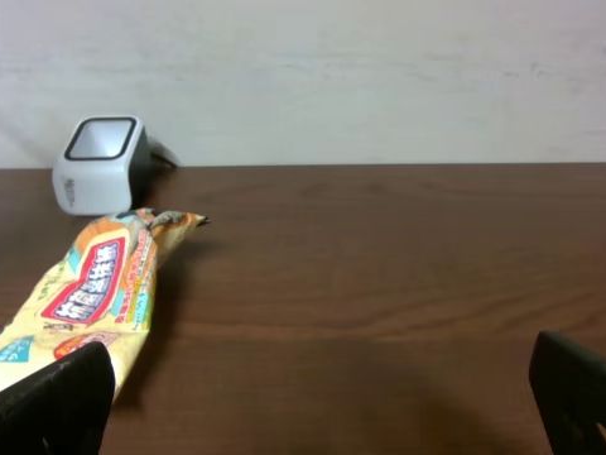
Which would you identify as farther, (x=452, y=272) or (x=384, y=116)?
(x=384, y=116)

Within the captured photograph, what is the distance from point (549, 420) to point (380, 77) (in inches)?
20.44

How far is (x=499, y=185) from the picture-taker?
1.782 feet

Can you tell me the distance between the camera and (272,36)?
52.0cm

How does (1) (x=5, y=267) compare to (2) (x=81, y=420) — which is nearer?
(2) (x=81, y=420)

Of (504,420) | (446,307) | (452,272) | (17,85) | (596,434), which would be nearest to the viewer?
(596,434)

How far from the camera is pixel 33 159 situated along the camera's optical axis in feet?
2.012

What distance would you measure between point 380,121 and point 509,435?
42.9cm

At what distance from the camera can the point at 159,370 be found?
11.69 inches

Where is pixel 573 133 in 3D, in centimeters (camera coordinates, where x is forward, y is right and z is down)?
(57.9, 39.3, -13.6)

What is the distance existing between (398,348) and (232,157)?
15.60 inches

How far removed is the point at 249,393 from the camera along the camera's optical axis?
279 mm

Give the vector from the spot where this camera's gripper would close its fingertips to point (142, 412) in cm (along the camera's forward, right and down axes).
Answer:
(17.4, -10.7, 8.6)

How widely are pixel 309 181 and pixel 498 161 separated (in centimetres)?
28.7

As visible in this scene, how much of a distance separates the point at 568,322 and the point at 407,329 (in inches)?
5.29

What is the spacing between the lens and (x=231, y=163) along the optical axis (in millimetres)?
612

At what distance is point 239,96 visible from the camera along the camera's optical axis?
0.560 metres

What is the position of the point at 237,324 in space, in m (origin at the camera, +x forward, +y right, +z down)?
(0.335, -0.052, 0.078)

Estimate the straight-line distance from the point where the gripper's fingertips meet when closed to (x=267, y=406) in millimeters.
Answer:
196

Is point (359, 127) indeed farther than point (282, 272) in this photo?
Yes

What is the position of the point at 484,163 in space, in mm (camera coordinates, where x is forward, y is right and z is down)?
(605, 272, -96)

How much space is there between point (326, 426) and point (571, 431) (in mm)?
198

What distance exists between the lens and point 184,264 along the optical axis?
40.6 centimetres

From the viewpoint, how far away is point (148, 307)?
0.297 meters

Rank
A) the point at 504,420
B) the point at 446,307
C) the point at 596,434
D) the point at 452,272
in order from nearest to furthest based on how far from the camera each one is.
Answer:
the point at 596,434 → the point at 504,420 → the point at 446,307 → the point at 452,272

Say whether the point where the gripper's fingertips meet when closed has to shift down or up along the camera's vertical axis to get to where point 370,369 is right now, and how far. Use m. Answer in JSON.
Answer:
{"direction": "down", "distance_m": 0.067}

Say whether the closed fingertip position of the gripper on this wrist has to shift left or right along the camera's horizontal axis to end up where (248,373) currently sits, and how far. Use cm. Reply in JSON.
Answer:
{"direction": "left", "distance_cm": 4.1}
